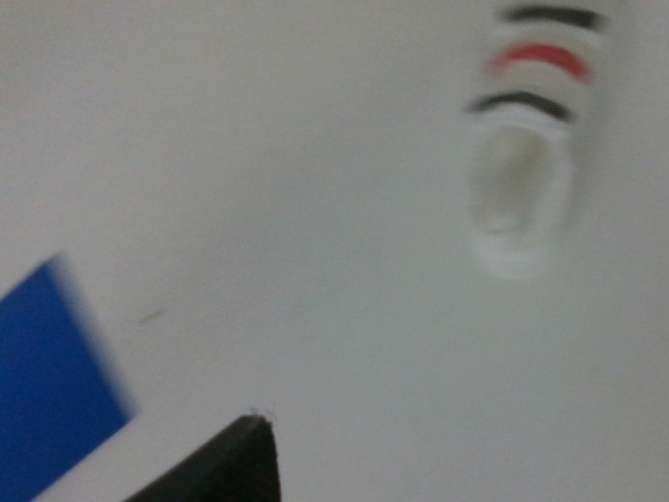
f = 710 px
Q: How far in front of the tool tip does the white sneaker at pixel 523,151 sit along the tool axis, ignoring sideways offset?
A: 17.3 cm
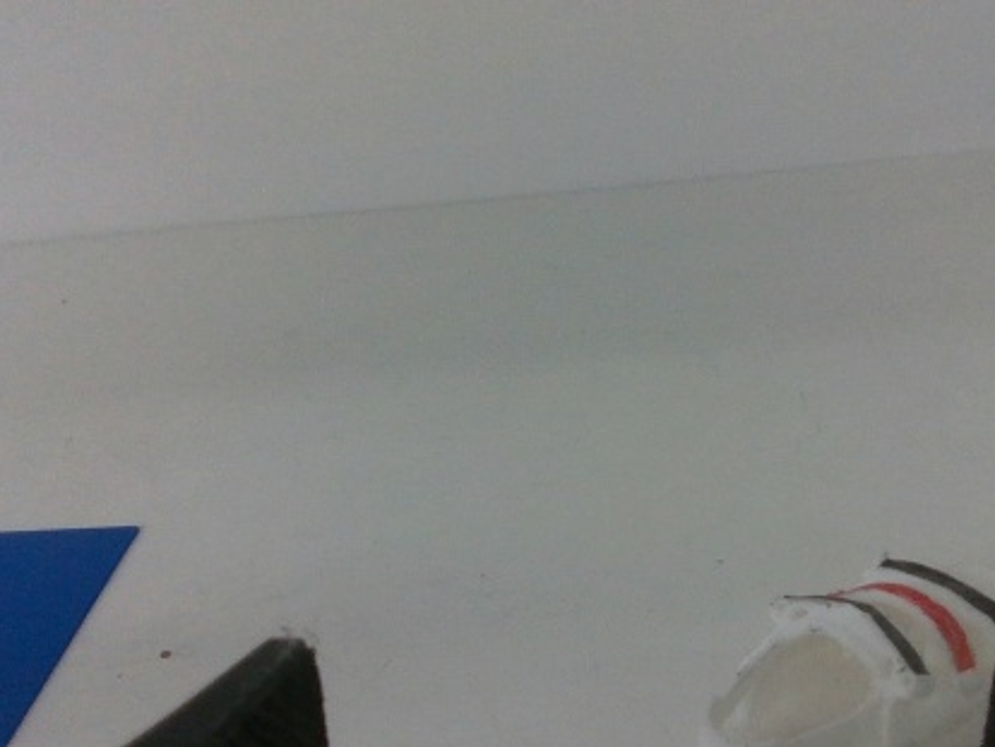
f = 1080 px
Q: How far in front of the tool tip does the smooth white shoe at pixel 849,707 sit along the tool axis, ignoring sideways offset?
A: 10.6 cm
